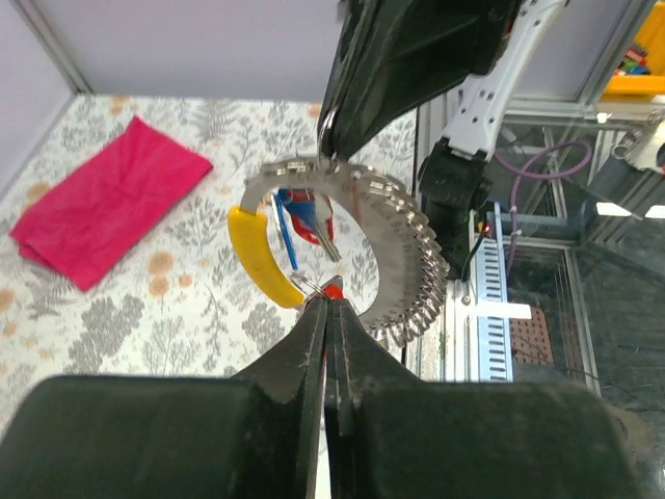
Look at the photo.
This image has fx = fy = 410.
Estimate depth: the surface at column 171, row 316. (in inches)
22.0
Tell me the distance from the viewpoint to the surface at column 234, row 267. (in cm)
59.5
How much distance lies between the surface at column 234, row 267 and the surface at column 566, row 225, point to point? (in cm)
50.0
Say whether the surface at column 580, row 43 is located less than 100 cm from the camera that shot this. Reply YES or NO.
YES.
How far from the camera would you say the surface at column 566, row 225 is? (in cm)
60.1
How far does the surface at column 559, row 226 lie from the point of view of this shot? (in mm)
601
